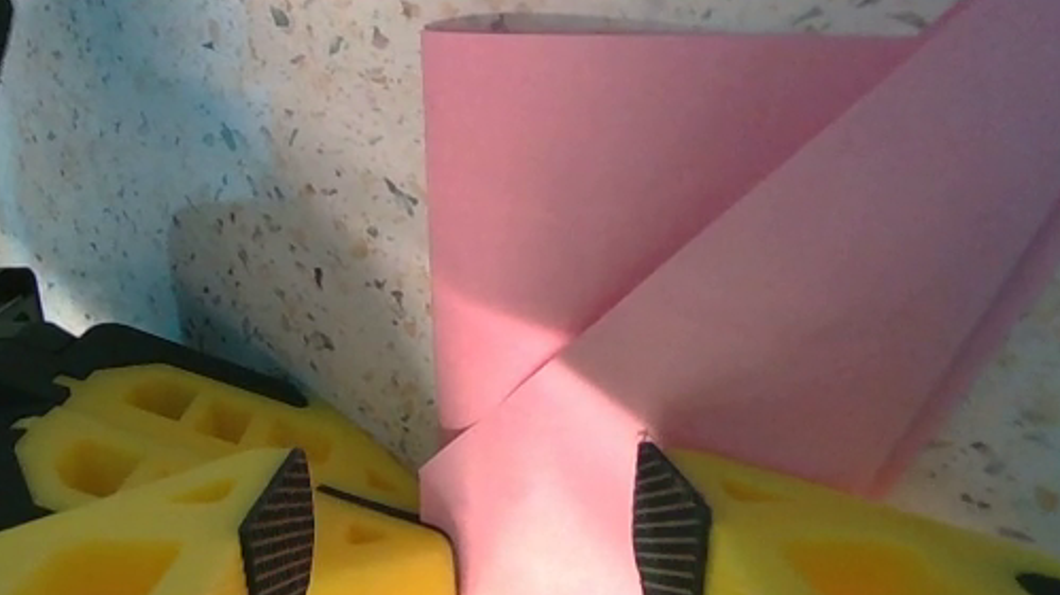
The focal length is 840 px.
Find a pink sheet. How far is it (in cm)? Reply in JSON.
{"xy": [748, 247], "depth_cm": 8.8}
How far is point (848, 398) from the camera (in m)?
0.08
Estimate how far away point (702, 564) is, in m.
0.07
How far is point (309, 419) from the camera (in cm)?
13.8
